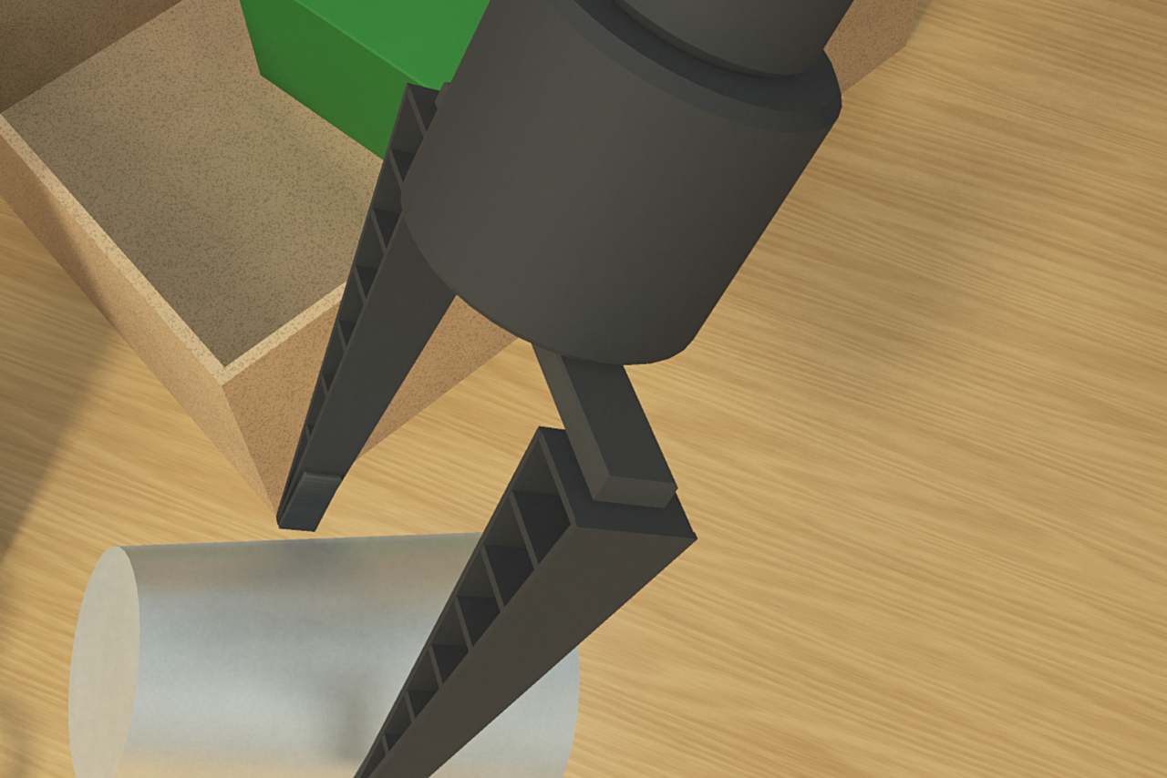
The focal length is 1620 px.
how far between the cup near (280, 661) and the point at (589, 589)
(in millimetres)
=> 92 millimetres.
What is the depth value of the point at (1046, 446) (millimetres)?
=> 692 millimetres.
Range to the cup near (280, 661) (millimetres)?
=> 338 millimetres.
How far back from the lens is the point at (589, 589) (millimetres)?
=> 277 millimetres.
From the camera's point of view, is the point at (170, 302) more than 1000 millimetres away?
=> No.
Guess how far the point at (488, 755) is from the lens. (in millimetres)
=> 357 millimetres.
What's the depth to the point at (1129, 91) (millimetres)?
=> 779 millimetres.
